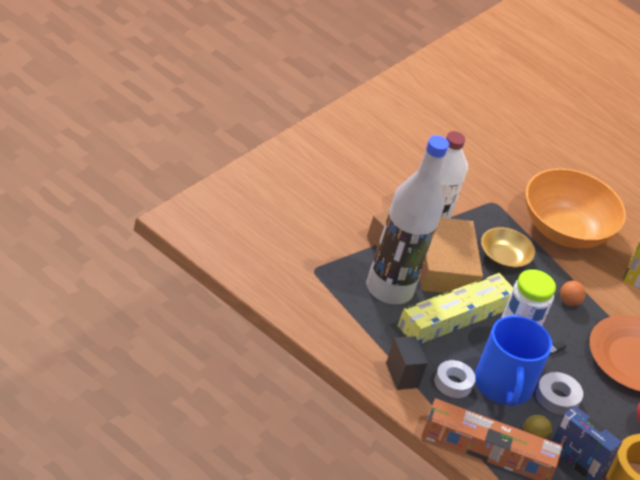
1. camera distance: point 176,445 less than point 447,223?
nope
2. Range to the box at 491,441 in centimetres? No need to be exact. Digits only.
291
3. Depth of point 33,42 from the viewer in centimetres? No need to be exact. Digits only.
488
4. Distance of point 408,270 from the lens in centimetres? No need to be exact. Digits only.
308
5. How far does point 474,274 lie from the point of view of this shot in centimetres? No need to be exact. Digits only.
315
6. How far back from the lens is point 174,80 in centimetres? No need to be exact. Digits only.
489
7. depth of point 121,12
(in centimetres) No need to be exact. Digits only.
504
